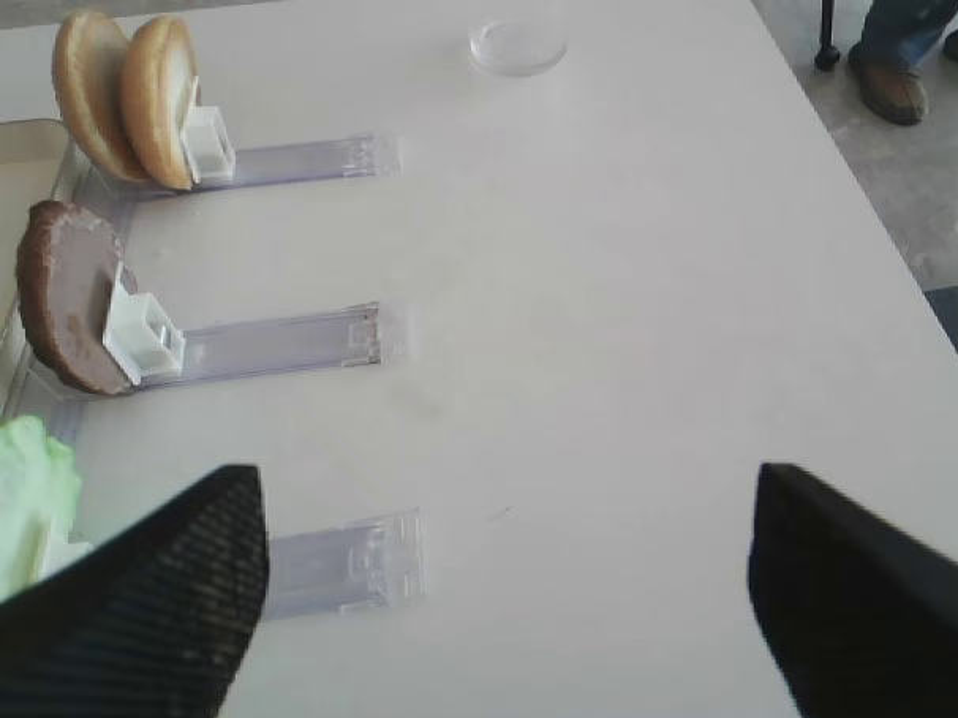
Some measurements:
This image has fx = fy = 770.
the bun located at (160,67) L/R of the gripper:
Left.
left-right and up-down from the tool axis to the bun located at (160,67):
0.183 m left, 0.058 m up.
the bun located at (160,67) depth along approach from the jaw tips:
0.336 m.
